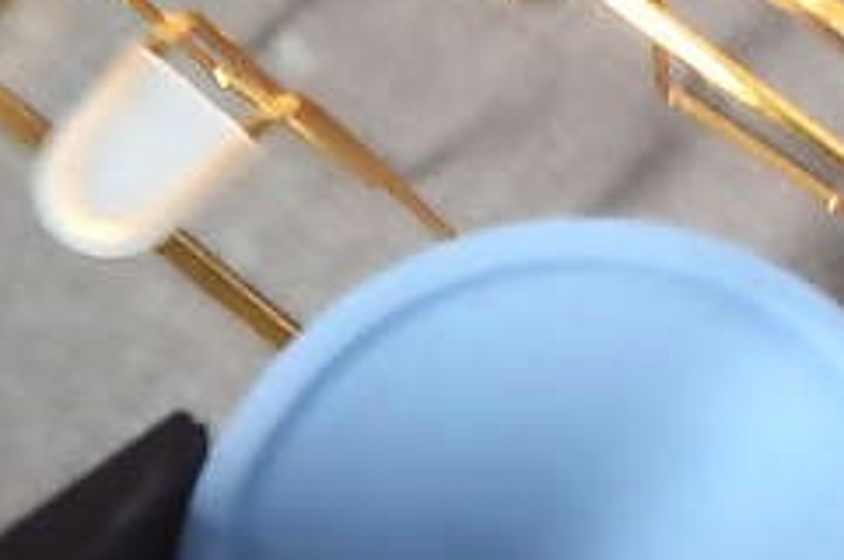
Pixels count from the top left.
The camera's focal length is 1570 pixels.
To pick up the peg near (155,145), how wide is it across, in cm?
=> 2.3 cm
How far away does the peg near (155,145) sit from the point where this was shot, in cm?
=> 18.8 cm
